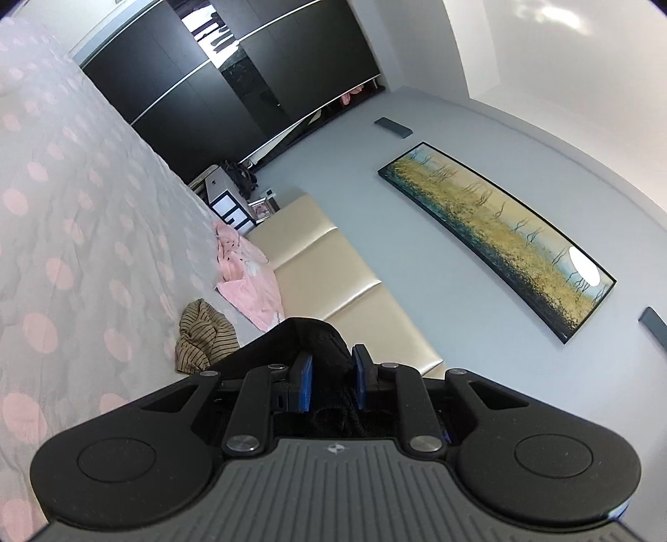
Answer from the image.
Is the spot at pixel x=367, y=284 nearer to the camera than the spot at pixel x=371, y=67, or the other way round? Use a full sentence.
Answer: Of the two, the spot at pixel x=371, y=67 and the spot at pixel x=367, y=284, the one nearest the camera is the spot at pixel x=367, y=284.
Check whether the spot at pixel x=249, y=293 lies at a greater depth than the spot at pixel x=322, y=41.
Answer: No
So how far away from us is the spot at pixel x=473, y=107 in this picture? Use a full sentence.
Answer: From the look of it, the spot at pixel x=473, y=107 is 6.1 ft from the camera.
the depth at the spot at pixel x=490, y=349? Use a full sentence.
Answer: From the lens, the spot at pixel x=490, y=349 is about 3.5 ft away.
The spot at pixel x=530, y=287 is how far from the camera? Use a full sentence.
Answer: From the lens, the spot at pixel x=530, y=287 is about 3.6 ft away.
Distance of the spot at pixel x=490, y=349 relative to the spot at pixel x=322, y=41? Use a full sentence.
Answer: Measured point to point, the spot at pixel x=322, y=41 and the spot at pixel x=490, y=349 are 8.2 ft apart.
